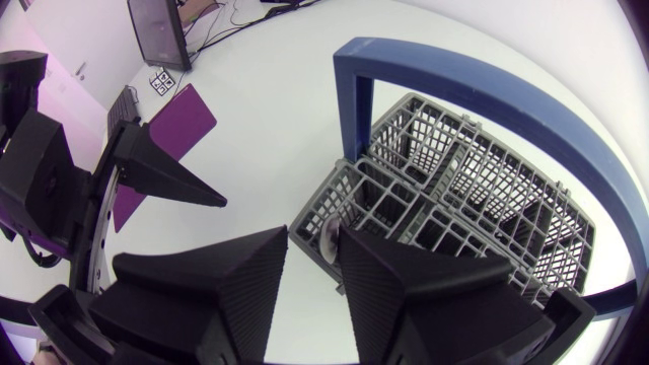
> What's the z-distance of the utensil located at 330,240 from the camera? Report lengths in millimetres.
About 118 millimeters
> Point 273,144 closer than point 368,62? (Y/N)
N
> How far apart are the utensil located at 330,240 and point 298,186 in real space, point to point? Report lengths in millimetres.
About 181 millimeters
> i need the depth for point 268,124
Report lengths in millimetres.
About 363 millimeters
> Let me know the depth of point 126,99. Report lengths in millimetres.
About 625 millimeters
